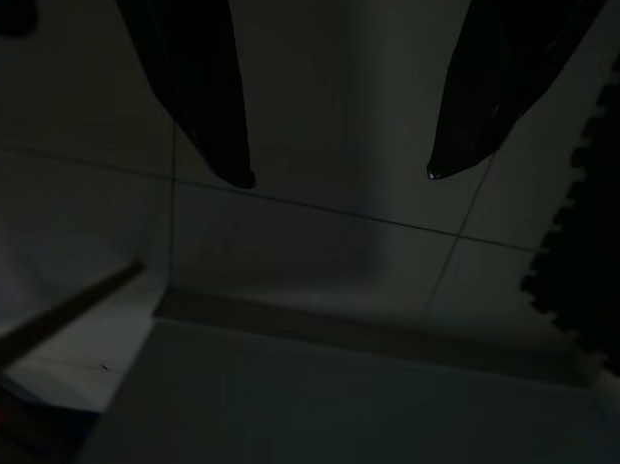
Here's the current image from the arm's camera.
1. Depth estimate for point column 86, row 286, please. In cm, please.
89 cm
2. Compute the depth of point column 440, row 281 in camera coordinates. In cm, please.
87 cm
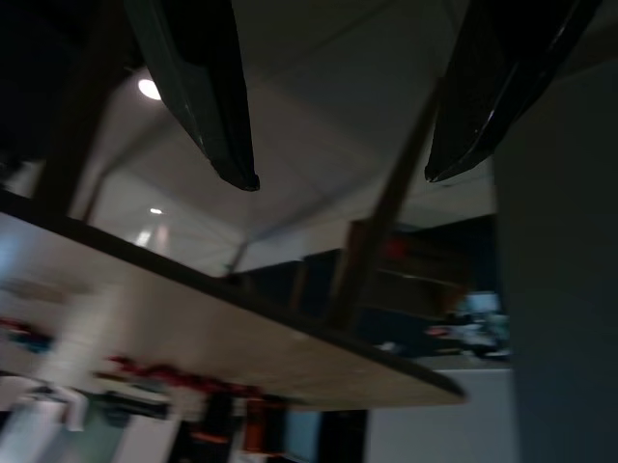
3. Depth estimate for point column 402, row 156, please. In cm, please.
79 cm
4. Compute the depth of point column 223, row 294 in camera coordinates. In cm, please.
39 cm
